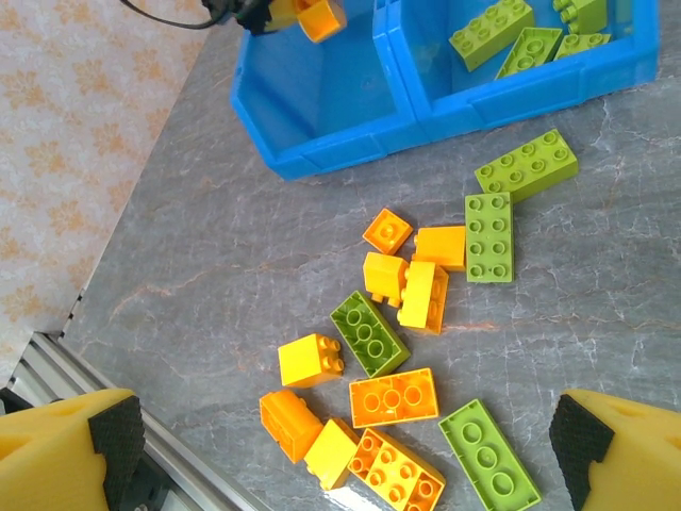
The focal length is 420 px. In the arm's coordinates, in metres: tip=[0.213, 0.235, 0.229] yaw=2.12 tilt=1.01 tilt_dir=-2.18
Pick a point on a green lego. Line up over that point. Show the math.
Green lego: at (527, 164)
Going straight down, the gripper lands at: (528, 430)
Gap right in the image ≈ 0.033 m
Gap up in the image ≈ 0.175 m
Image right, in the arm's axes = (cos(yaw), sin(yaw)) = (cos(2.12), sin(2.12)) = (-0.522, 0.853)
Image up, in the arm's axes = (-sin(yaw), cos(yaw)) = (-0.853, -0.522)
Move = gap right × image right + gap up × image up = 0.033 × (-0.522, 0.853) + 0.175 × (-0.853, -0.522) = (-0.167, -0.063) m
Target = tip + move = (0.213, 0.235) + (-0.167, -0.063) = (0.046, 0.172) m
Distance to move = √((-0.167)² + (-0.063)²) = 0.178 m
Lined up before moving (within 0.02 m)? 0.178 ≥ 0.02, so no
